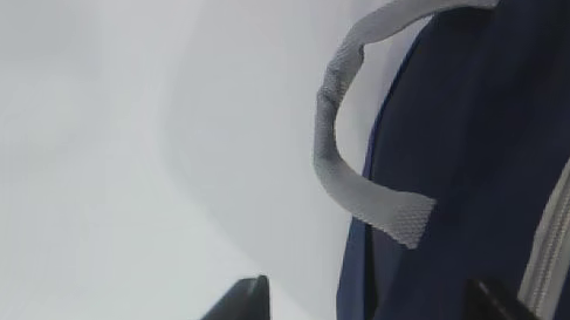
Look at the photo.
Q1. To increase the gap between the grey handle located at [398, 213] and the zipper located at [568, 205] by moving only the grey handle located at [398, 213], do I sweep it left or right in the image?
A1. left

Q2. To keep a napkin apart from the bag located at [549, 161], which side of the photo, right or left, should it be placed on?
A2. left

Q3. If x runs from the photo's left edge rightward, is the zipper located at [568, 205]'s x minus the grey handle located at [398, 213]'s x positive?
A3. yes

